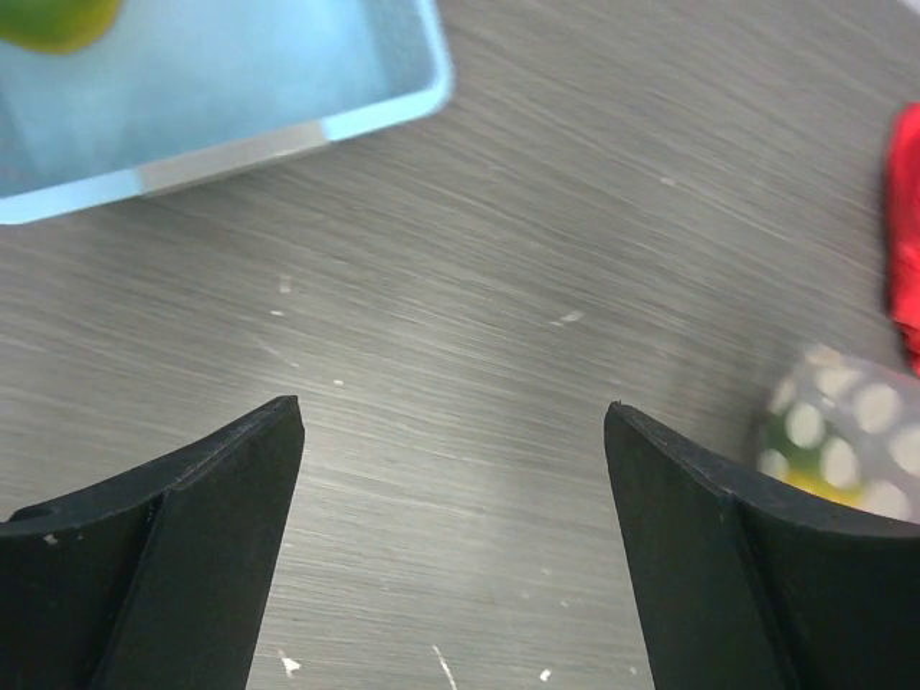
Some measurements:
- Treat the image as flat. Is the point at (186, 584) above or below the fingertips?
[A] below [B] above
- [A]
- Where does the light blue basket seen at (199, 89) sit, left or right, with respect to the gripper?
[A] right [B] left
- [B]
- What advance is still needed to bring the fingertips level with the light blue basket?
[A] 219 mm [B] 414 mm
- [A]
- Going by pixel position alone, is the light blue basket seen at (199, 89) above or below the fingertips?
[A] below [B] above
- [B]
